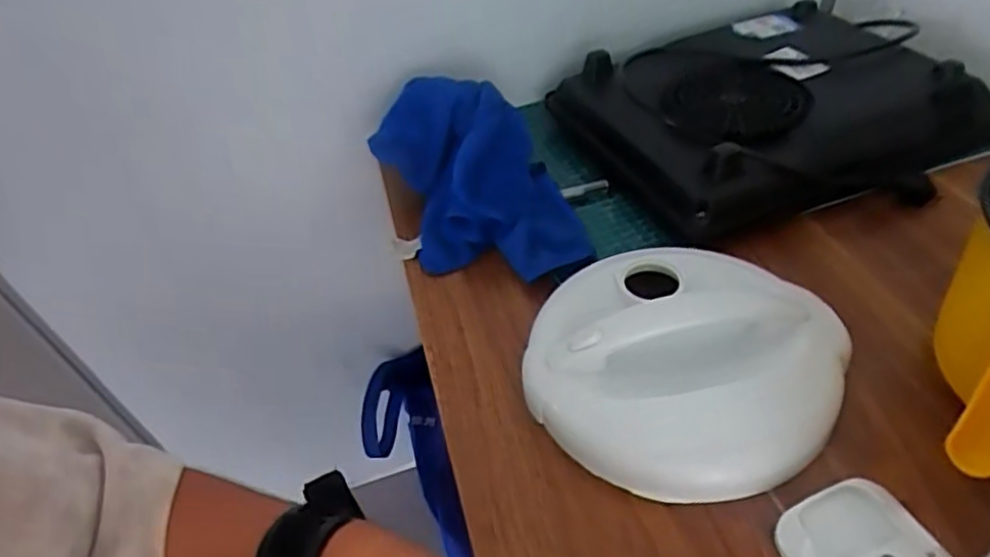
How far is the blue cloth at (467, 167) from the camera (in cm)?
58.2
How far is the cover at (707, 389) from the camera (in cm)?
43.9
